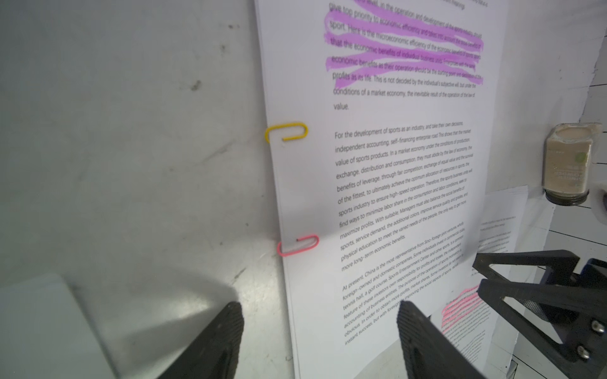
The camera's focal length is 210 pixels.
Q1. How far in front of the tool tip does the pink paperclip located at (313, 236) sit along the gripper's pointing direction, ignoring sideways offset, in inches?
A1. Roughly 1 in

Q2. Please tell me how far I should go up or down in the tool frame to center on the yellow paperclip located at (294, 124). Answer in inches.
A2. Up: 3 in

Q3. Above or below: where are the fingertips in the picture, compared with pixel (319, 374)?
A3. Above

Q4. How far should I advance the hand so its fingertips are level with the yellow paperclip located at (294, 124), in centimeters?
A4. Roughly 3 cm

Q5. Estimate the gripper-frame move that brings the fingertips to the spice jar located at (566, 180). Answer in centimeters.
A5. Right: 35 cm / down: 3 cm / forward: 20 cm

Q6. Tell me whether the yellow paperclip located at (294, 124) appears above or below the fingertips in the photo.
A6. Above

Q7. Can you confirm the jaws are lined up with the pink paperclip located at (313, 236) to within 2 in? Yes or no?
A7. Yes

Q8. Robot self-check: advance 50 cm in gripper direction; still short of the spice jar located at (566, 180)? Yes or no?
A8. No

